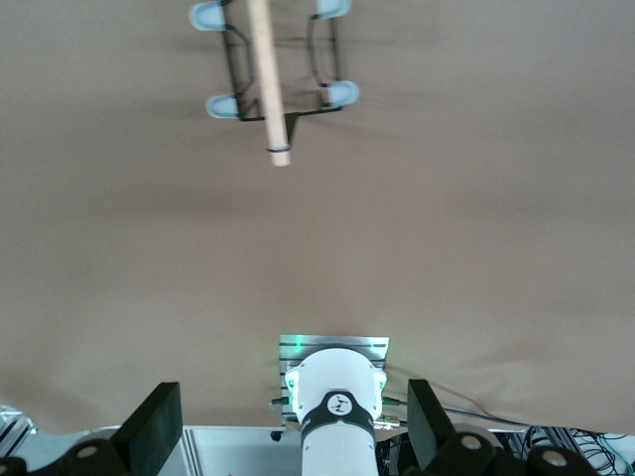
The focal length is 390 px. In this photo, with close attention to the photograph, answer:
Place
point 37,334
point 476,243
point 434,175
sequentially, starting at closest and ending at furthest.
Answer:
point 434,175, point 476,243, point 37,334

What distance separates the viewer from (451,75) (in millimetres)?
467

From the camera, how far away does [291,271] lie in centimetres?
61.0

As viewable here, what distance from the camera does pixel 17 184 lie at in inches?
21.01

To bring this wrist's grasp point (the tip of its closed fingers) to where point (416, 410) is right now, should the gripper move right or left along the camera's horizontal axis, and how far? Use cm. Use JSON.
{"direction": "right", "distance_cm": 4.4}

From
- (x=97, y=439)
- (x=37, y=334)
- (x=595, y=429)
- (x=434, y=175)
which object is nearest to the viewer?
(x=97, y=439)

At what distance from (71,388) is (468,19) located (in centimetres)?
90.5

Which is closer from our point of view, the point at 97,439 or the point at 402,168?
the point at 97,439

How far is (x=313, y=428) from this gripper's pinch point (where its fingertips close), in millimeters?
474

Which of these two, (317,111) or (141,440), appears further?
(317,111)

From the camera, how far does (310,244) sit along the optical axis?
0.584m

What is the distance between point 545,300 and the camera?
64.1cm

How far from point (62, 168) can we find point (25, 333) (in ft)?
1.137

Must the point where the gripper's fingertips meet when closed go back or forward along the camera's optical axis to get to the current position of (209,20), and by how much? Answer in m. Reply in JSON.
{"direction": "forward", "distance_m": 0.144}

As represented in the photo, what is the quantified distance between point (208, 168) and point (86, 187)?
0.179m

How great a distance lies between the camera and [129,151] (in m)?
0.512

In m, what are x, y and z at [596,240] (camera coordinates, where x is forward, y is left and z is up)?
(0.583, -0.423, 0.003)

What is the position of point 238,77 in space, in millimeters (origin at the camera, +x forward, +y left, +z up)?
(467, 100, 201)

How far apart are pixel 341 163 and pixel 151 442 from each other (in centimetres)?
44.2

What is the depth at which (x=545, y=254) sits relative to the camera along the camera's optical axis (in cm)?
59.5

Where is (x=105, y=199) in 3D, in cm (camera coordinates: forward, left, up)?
(54.6, 30.7, 6.1)

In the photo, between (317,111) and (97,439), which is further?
(317,111)

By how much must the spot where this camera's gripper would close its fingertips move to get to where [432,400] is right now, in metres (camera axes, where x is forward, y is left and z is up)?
(-0.034, -0.048, 0.009)

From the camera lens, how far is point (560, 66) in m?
0.463

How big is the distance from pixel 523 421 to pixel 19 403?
103.3 cm

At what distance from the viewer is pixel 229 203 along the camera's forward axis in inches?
21.68

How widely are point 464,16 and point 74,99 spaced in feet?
1.582
